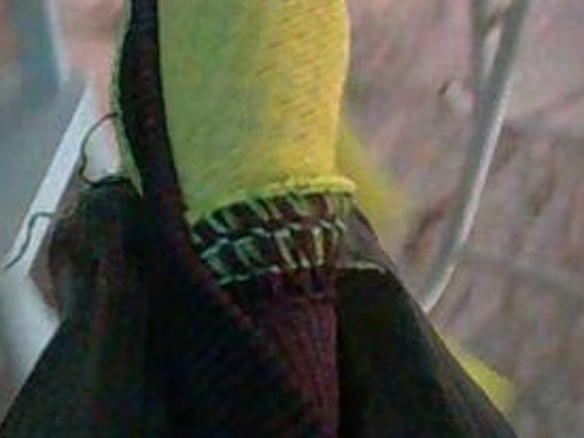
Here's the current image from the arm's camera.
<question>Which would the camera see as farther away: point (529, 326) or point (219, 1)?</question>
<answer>point (529, 326)</answer>
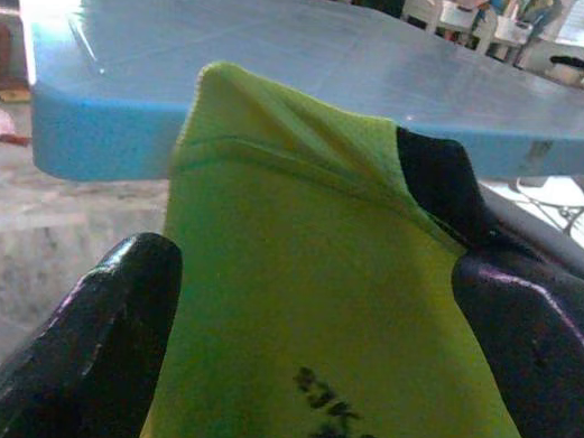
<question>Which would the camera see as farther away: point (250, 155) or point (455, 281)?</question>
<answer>point (250, 155)</answer>
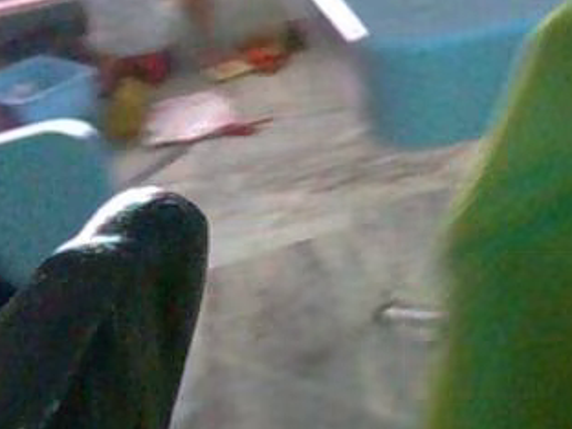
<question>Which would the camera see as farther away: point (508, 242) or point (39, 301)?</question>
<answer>point (508, 242)</answer>
